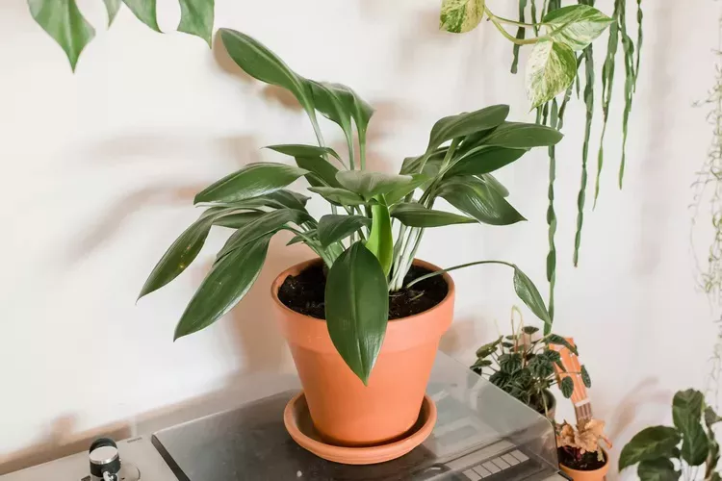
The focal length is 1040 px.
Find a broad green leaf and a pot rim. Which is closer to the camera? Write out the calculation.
Broad green leaf: at (357, 308), depth ~ 94.0 cm
Pot rim: at (317, 259), depth ~ 120.1 cm
Compare the depths: 94.0 < 120.1
Closer to the camera: broad green leaf
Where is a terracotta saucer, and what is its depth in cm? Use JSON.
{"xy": [354, 455], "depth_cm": 110.4}
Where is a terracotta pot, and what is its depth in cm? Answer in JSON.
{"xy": [386, 379], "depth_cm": 108.2}
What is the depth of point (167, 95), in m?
1.164
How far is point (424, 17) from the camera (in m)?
1.299
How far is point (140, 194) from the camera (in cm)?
118.0
